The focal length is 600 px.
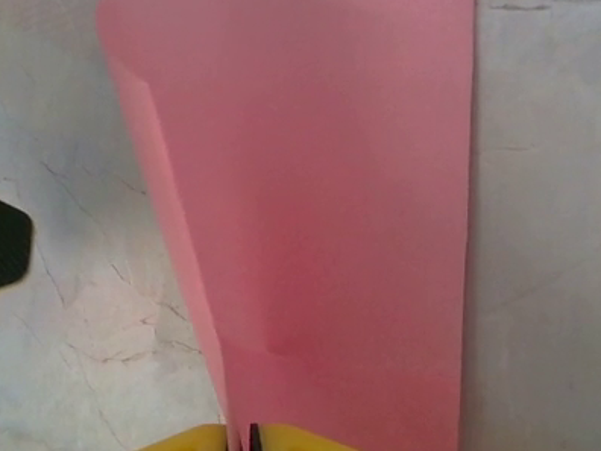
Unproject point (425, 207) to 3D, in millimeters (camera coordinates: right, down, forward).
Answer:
(23, -3, 113)

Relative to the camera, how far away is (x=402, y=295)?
112 mm

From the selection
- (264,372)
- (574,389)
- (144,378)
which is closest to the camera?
(574,389)

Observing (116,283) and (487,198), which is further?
(116,283)

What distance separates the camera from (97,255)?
6.68 inches

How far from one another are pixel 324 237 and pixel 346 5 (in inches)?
2.03

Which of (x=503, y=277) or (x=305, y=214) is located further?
(x=305, y=214)

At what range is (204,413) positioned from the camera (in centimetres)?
13.6

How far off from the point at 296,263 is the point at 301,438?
48 mm

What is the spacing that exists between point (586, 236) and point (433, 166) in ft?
0.09

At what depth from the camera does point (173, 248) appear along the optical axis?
15.1 centimetres

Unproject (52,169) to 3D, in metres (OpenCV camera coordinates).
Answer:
(-0.084, -0.019, 0.194)

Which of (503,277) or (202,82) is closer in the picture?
(503,277)

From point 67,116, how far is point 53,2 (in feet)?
0.17

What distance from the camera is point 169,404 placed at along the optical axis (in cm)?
14.2

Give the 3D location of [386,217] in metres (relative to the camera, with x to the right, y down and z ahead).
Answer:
(0.016, -0.001, 0.116)

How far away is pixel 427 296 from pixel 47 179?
14.0 cm

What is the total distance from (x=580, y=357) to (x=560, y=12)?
2.27 inches

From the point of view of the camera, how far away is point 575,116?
0.336ft

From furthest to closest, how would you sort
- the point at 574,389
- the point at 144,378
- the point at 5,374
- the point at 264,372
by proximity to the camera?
the point at 5,374 → the point at 144,378 → the point at 264,372 → the point at 574,389

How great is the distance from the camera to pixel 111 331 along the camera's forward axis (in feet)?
0.53

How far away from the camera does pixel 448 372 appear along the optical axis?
0.346ft

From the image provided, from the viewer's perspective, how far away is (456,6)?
4.65 inches
